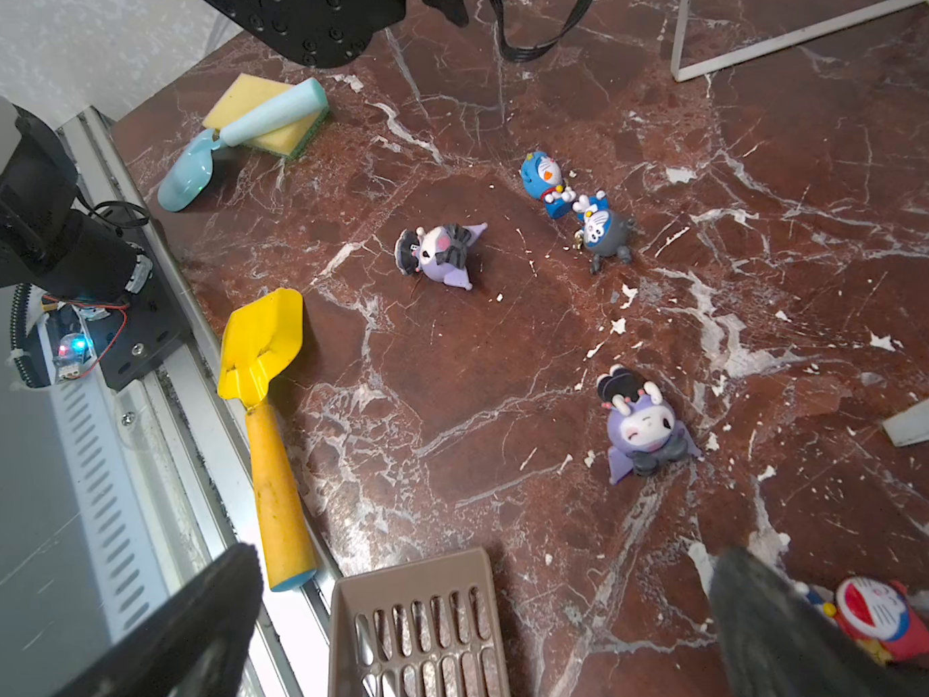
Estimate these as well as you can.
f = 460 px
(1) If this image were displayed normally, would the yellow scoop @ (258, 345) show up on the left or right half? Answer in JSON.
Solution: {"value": "left"}
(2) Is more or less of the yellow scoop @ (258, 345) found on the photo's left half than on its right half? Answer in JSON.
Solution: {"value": "more"}
